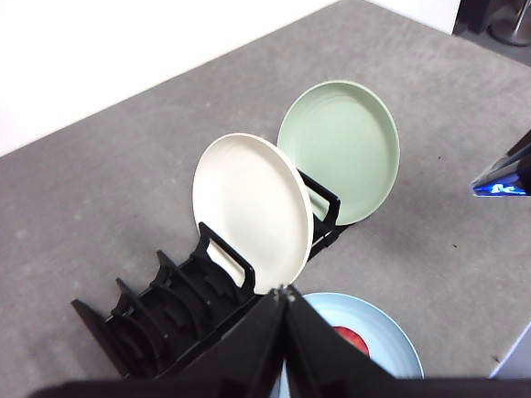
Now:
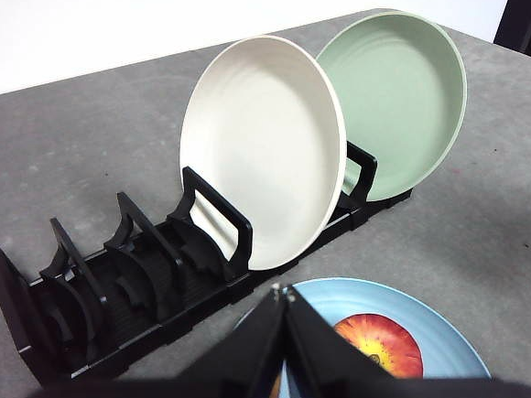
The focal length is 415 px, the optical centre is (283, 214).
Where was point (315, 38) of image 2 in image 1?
[288, 46]
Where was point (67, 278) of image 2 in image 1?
[130, 313]
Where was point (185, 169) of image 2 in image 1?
[200, 223]
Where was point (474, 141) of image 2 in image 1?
[423, 150]
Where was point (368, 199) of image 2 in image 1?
[337, 223]
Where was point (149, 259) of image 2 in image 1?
[183, 290]
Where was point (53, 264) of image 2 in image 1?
[119, 305]
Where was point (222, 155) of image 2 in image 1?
[224, 207]
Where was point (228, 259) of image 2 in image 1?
[239, 287]
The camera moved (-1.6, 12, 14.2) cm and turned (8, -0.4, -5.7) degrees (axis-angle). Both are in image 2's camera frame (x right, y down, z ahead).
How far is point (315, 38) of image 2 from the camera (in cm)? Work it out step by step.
Match in image 1: (288, 46)
Lens distortion: small
Corrected for the turn = (288, 46) rotated by (-8, 0.4, 5.7) degrees = (304, 111)
Disparity in y = 111 - 38 = 73 px
Pixels from centre = 111 - 214 = -103 px
Depth = (focal length * move down - pixels from centre * move ahead) / disparity = (415 * 12 - (-103) * 14.2) / 73 = (4980 - (-1462.6)) / 73 = 6442.6 / 73 = 88.3 cm
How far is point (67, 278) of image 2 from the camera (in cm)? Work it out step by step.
Match in image 1: (130, 313)
Lens distortion: small
Corrected for the turn = (130, 313) rotated by (-8, 0.4, 5.7) degrees = (115, 360)
Disparity in y = 360 - 278 = 82 px
Pixels from centre = 360 - 214 = 146 px
Depth = (focal length * move down - pixels from centre * move ahead) / disparity = (415 * 12 - 146 * 14.2) / 82 = (4980 - 2073.2) / 82 = 2906.8 / 82 = 35.4 cm
